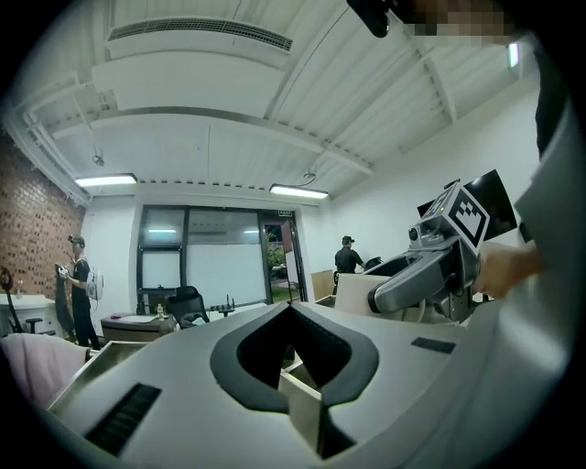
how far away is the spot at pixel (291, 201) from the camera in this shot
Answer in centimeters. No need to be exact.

Looks like 341 cm.

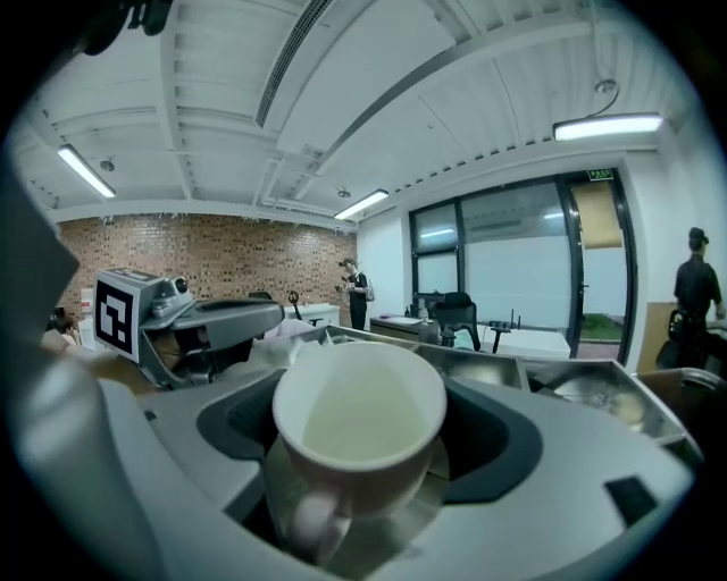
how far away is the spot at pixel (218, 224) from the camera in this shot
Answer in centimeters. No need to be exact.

Looks like 228 cm.

